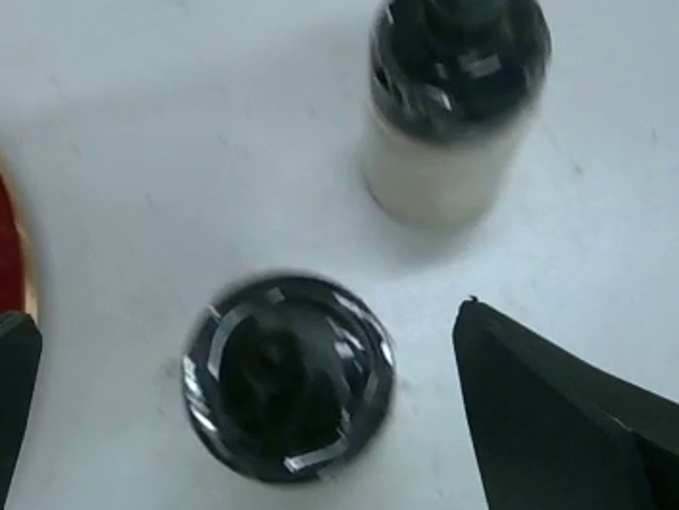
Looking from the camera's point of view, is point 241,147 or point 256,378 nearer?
point 256,378

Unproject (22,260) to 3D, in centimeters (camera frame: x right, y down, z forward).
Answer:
(-13.8, 0.3, 31.8)

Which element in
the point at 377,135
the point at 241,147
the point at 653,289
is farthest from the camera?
the point at 241,147

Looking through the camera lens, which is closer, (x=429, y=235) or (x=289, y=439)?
(x=289, y=439)

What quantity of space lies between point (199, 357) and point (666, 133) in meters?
0.241

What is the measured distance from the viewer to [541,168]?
1.149ft

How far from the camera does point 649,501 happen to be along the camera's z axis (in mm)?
78

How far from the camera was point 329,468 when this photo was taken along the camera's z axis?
0.739 feet

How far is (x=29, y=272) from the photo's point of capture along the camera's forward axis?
317 millimetres

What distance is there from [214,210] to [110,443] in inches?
4.45

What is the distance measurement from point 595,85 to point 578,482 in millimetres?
301

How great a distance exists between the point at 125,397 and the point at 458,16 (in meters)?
0.212

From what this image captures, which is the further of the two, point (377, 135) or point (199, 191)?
point (199, 191)

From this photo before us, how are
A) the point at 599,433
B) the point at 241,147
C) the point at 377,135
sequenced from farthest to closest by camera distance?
1. the point at 241,147
2. the point at 377,135
3. the point at 599,433

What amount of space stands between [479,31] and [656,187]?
0.523 feet

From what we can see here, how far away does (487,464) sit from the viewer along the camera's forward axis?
13.3 centimetres

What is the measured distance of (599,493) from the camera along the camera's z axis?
88 mm

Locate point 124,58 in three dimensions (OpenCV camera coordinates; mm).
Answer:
(-110, -100, 373)

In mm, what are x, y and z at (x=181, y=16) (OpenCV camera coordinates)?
(-81, -123, 379)

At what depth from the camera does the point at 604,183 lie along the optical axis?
1.140 feet

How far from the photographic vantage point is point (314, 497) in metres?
0.313

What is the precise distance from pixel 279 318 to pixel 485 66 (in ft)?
0.329

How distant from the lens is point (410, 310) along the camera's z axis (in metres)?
0.334
